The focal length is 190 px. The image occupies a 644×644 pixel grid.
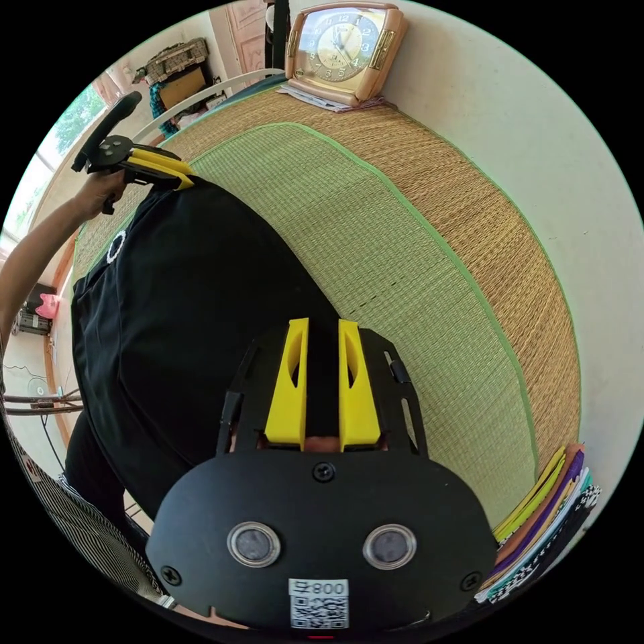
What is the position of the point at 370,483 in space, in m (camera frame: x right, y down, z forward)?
(0.013, 0.044, 0.041)

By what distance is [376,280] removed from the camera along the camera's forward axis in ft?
0.529

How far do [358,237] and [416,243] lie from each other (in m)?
0.060

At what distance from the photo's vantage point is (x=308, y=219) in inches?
6.65

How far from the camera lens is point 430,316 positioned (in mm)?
156

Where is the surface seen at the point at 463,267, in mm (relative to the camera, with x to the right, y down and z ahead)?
(145, -64, 161)

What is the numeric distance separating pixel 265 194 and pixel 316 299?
141 millimetres

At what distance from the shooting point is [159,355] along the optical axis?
0.498ft

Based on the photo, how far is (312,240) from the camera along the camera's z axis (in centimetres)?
16.7

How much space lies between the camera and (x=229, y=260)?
0.163 metres

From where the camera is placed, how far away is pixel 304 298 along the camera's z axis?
15.8cm

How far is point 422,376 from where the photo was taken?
0.497ft

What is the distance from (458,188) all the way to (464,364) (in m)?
0.229

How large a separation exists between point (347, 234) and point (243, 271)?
0.104 metres

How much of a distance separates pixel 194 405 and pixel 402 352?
0.660 feet

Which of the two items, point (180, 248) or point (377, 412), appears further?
point (180, 248)

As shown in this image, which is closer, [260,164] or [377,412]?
[377,412]

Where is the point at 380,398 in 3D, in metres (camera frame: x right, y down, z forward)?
(0.023, 0.029, 0.073)

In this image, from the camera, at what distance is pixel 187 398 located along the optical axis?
14.7cm

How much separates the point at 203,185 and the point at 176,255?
110mm

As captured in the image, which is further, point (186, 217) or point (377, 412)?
point (186, 217)
